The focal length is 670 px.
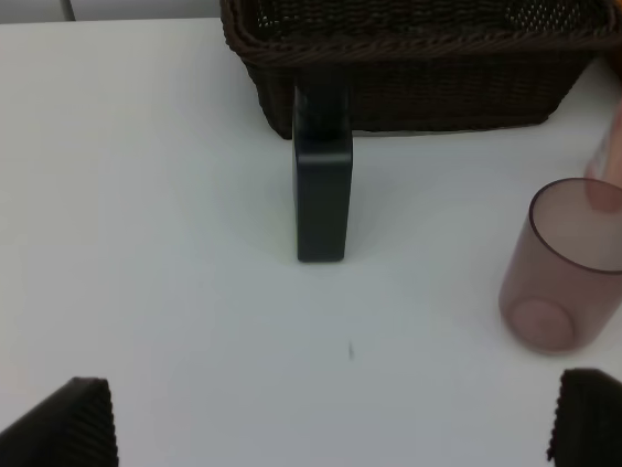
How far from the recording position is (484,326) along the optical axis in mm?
437

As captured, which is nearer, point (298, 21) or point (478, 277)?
point (478, 277)

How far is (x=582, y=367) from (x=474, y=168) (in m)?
0.178

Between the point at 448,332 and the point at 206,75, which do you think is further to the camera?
the point at 206,75

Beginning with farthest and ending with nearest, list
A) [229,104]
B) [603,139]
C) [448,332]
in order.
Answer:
1. [229,104]
2. [603,139]
3. [448,332]

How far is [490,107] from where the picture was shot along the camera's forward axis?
0.528 meters

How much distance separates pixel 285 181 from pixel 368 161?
0.230ft

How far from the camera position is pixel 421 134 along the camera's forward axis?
0.552 meters

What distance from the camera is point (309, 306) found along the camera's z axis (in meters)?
0.443

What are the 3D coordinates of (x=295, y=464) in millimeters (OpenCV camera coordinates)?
(-9, 129, 375)

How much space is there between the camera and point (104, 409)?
4.61 inches

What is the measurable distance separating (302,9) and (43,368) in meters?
0.383

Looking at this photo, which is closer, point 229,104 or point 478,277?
point 478,277

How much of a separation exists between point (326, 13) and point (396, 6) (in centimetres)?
6.4

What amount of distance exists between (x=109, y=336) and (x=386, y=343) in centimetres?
17.5

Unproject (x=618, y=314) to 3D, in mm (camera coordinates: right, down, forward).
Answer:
(203, 53, 445)

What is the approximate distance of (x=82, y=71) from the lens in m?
0.590

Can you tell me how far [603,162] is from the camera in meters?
0.480

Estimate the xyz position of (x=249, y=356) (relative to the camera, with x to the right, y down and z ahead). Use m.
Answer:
(-0.038, 0.076, 0.418)

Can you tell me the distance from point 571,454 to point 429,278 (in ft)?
1.138

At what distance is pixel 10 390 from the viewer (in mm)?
399

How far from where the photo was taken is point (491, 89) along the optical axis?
1.666 ft

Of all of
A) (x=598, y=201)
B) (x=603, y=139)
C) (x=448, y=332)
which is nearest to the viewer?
(x=598, y=201)
